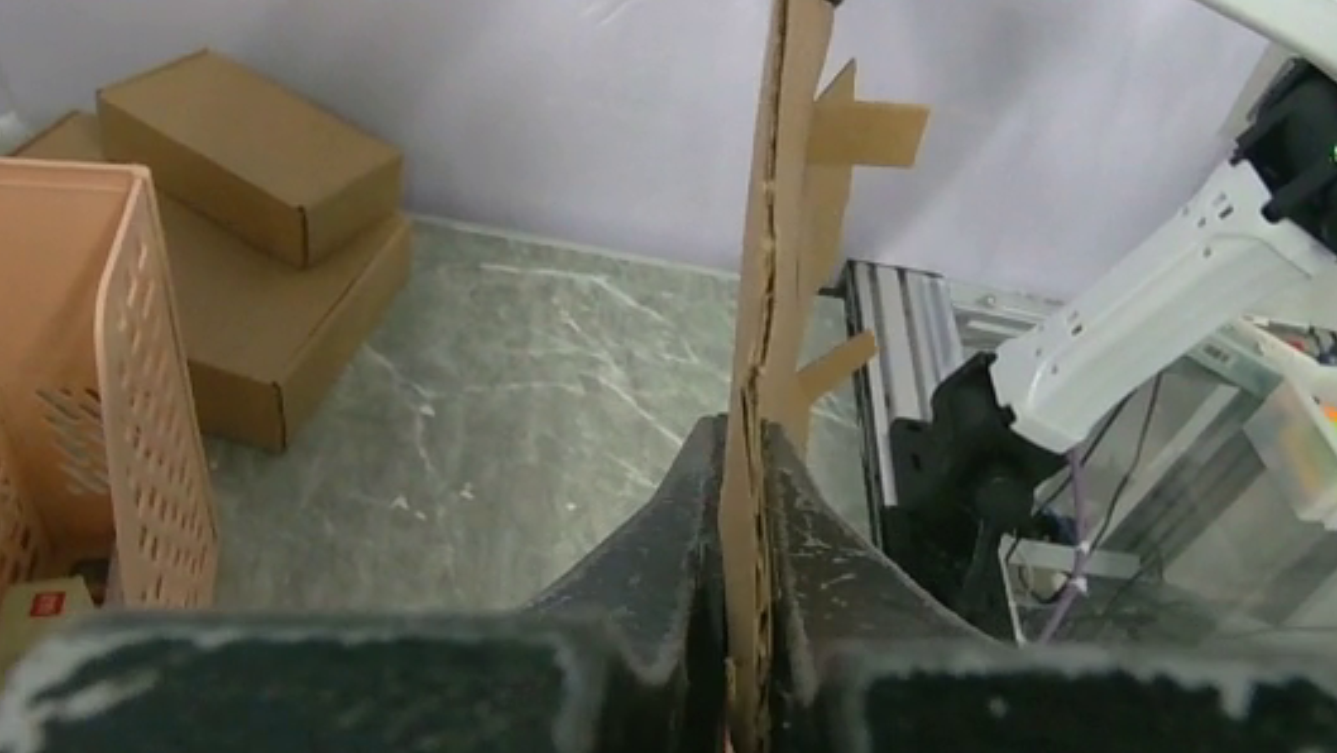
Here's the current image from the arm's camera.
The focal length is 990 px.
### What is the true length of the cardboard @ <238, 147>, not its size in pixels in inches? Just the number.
7.7

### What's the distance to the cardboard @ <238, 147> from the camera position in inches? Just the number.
25.8

